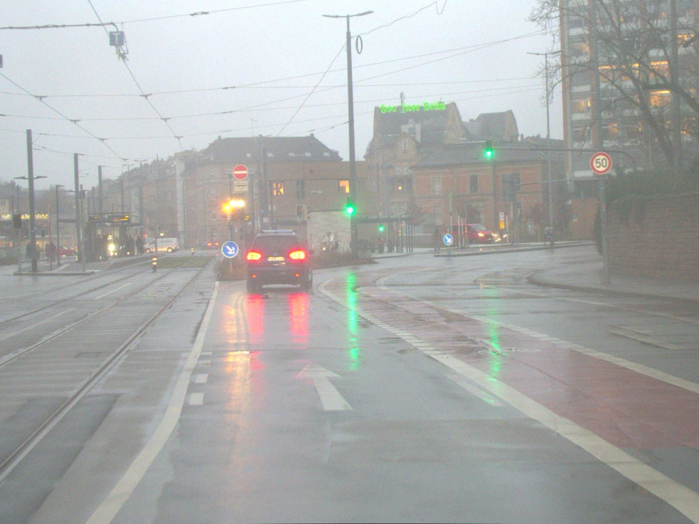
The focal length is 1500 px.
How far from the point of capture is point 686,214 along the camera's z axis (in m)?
42.2

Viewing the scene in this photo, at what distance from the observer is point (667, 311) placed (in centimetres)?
4064

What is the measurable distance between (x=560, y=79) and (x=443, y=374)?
85.9 feet

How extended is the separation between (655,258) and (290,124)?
1882 centimetres

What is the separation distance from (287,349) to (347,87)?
11.1 meters

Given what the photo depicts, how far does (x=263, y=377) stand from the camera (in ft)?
196

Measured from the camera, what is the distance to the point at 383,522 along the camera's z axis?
7907 mm

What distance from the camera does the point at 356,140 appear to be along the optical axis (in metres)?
59.5

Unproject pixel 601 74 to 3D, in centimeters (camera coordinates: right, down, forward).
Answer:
(685, -508, 4060)

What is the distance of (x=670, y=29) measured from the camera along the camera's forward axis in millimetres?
40115

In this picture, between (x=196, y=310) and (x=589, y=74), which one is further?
(x=196, y=310)

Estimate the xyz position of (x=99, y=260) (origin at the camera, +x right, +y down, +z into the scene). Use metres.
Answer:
(-5.31, -0.04, 31.84)

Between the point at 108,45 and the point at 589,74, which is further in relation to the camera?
the point at 589,74

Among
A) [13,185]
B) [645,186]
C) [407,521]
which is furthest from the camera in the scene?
[645,186]

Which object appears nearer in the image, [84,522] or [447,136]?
[84,522]

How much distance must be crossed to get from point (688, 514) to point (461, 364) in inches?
355

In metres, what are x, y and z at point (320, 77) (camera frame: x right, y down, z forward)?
(-1.16, -7.27, 59.28)

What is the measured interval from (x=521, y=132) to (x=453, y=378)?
26.1 meters

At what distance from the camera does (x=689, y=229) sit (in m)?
41.7

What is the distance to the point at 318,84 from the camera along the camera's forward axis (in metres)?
59.2

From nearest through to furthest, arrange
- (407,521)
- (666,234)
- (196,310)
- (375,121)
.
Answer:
1. (407,521)
2. (666,234)
3. (196,310)
4. (375,121)

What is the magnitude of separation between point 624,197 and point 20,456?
135 feet

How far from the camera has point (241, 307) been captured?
55.2m
